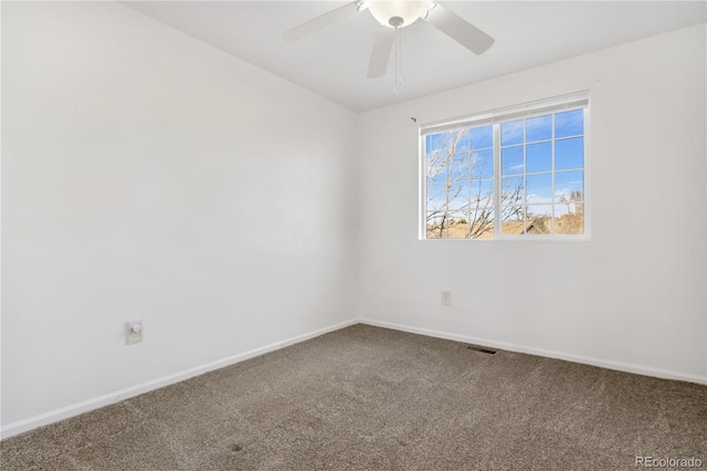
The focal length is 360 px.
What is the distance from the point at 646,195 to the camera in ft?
7.59

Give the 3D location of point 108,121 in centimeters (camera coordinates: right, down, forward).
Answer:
(-133, -62, 195)

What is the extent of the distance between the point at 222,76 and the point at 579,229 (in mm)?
2776

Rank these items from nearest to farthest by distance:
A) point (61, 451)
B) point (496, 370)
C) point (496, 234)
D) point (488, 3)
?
point (61, 451) → point (488, 3) → point (496, 370) → point (496, 234)

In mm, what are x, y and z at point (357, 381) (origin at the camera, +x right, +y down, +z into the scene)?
(24, 911, 2230)

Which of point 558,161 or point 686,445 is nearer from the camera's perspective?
point 686,445

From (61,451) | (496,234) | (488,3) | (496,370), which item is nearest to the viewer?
(61,451)

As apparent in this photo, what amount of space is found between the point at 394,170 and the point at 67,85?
251 cm

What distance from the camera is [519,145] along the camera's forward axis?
2893 millimetres

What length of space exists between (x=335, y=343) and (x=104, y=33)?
257 cm

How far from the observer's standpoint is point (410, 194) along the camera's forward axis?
3.40m

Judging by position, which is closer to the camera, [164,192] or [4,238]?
[4,238]

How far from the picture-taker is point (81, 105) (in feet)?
6.09

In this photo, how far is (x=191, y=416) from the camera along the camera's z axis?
1.81 m

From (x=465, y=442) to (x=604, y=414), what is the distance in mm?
811

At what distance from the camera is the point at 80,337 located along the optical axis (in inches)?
72.7

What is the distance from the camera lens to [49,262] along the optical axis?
175 centimetres

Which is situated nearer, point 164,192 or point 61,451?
point 61,451

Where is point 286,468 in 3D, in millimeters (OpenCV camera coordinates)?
(-261, 910, 1402)

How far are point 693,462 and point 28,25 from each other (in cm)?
346

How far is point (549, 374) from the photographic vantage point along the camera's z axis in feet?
7.64

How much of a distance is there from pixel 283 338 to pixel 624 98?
3.01 meters

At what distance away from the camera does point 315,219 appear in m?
3.27
